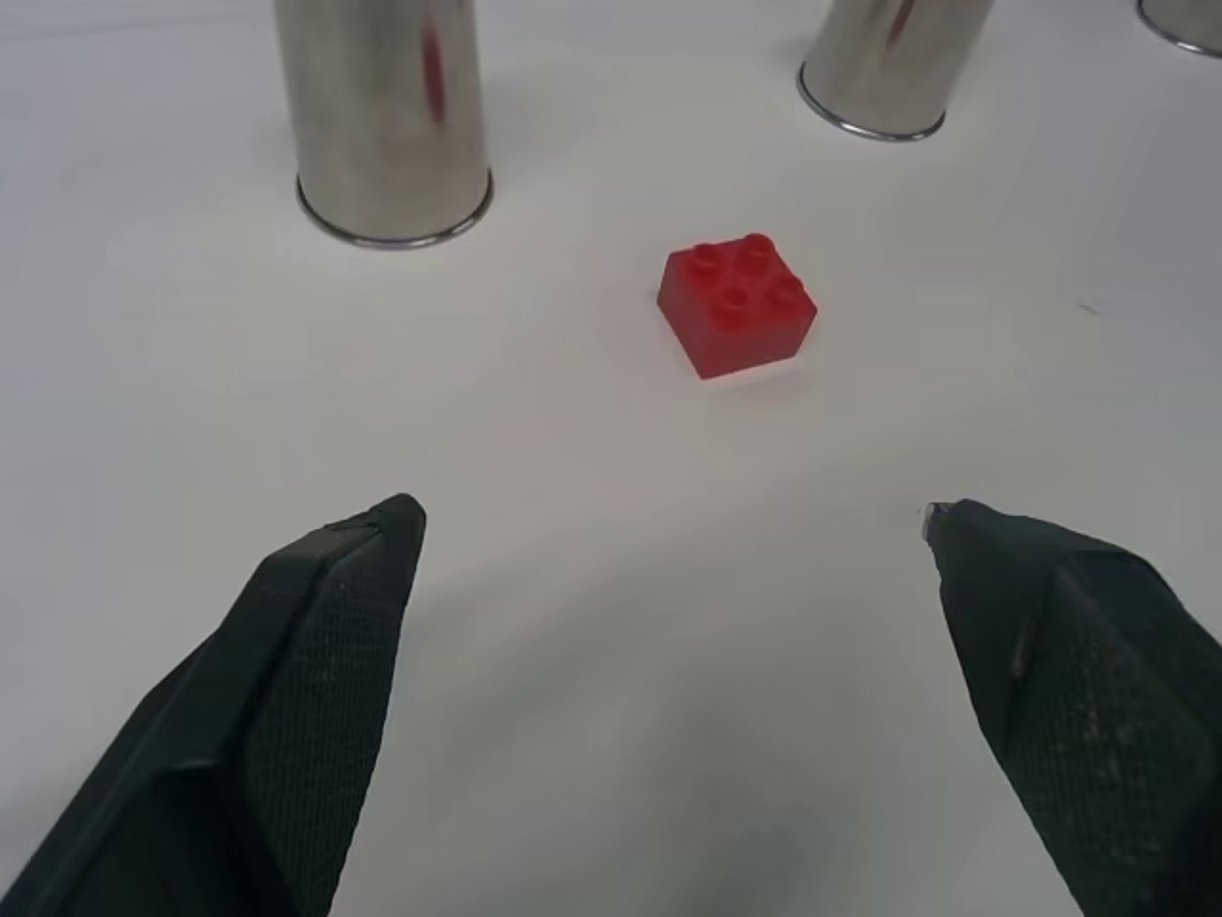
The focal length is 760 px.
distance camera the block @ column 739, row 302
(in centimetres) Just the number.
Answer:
20.1
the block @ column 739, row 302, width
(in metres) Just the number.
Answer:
0.038
